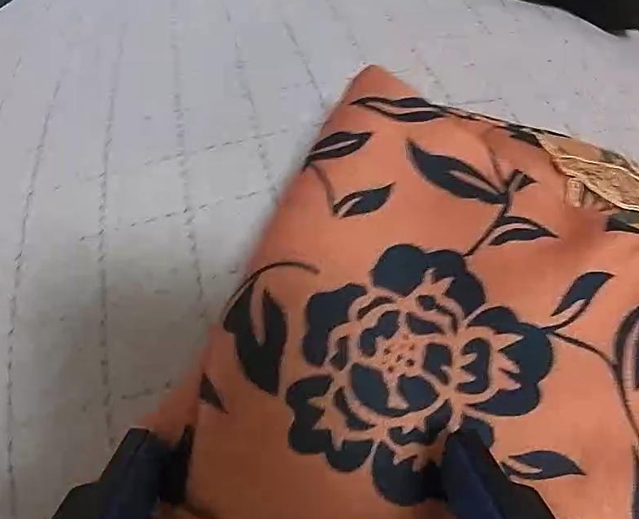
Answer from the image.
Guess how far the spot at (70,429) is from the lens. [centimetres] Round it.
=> Roughly 12 centimetres from the viewpoint.
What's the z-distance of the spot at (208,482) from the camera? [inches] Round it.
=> That's 4 inches.
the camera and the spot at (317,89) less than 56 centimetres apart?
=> Yep.
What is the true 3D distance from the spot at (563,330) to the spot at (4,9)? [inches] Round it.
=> 17 inches
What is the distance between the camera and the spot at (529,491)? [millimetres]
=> 84 millimetres, roughly.
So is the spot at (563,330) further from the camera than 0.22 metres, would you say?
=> Nope.
